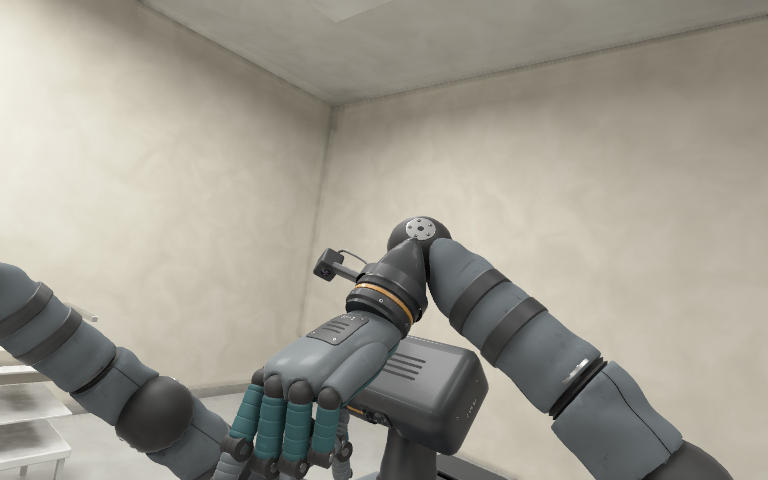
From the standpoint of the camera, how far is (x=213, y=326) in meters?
4.65

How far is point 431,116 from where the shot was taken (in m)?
4.75

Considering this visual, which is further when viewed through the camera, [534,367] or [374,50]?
[374,50]

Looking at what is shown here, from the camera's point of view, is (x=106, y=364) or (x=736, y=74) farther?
(x=736, y=74)

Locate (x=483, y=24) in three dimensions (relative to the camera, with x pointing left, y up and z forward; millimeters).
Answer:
(-821, 1778, 3577)

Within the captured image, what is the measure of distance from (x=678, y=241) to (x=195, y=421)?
11.601ft

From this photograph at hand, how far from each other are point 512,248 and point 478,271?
3740mm

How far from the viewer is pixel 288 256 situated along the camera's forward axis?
536.7 cm

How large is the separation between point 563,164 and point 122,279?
4.07 m

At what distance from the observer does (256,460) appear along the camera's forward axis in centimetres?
28.5

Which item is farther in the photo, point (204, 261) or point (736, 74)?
point (204, 261)

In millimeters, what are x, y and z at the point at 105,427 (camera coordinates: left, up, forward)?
(2255, -1518, 3510)

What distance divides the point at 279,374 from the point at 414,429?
208 millimetres

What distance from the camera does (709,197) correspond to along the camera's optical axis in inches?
120.70

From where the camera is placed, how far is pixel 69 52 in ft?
11.68

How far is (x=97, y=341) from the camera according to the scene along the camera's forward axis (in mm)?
454

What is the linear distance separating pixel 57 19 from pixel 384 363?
452.0 cm

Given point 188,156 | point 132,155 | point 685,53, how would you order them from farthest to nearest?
point 188,156 > point 132,155 > point 685,53

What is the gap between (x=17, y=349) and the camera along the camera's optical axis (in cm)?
40.5

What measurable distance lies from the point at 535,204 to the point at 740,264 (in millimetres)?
1491

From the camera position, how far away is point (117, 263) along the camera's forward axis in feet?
12.84

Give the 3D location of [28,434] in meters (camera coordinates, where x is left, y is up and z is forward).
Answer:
(1.939, -1.061, 2.364)

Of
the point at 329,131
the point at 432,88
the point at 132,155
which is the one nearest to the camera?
the point at 132,155
